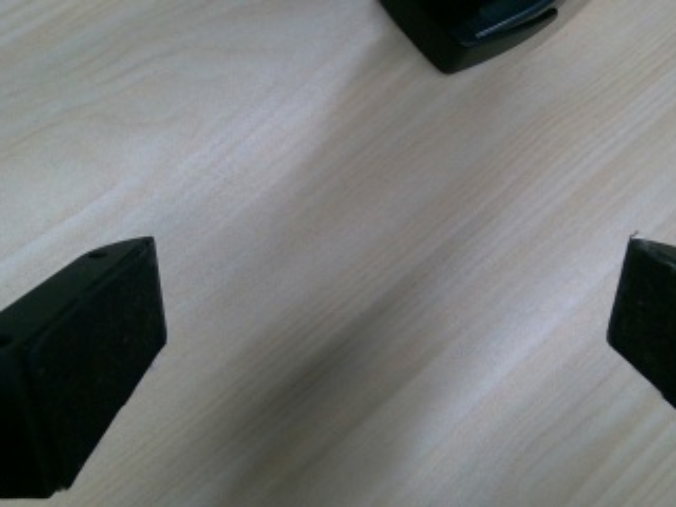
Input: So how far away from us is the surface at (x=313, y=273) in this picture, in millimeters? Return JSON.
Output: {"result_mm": 144}
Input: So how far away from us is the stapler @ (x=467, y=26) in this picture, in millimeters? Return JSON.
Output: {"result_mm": 149}
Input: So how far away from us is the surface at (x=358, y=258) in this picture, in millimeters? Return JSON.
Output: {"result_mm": 145}
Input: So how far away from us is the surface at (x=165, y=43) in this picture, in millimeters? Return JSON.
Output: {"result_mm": 155}
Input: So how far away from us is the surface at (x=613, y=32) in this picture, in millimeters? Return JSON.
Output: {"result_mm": 169}
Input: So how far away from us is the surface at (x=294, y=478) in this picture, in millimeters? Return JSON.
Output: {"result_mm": 132}
